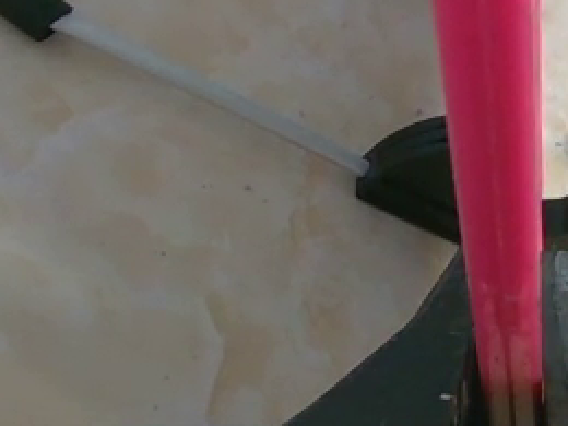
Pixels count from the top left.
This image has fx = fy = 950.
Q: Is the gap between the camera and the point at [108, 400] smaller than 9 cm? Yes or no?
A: no
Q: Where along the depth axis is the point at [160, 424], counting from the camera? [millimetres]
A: 200
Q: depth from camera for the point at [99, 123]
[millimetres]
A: 227
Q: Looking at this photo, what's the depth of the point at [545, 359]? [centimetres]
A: 10.2
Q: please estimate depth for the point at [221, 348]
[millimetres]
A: 215
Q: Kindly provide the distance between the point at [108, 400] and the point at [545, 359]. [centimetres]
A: 11.5
